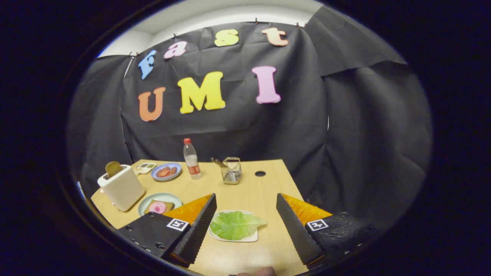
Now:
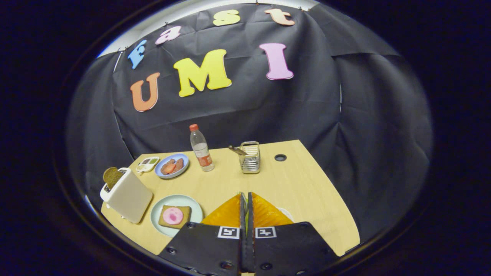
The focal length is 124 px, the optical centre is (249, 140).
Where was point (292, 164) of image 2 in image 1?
[269, 179]
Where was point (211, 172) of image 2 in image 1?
[198, 180]
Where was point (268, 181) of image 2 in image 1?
[243, 192]
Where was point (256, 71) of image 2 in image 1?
[247, 94]
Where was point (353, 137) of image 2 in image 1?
[338, 157]
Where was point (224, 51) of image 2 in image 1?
[221, 74]
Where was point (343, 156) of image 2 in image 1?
[329, 175]
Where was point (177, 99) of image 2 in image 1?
[178, 114]
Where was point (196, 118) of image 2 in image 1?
[193, 134]
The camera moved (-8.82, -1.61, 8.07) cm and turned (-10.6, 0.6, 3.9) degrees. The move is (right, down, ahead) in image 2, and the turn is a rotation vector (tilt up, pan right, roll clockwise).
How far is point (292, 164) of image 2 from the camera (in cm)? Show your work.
Same point in image 1: (269, 179)
Lens distortion: too large to triangulate
Estimated depth: about 51.0 cm
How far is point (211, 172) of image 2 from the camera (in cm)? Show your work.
Same point in image 1: (198, 180)
Lens distortion: too large to triangulate
Estimated depth: about 52.1 cm
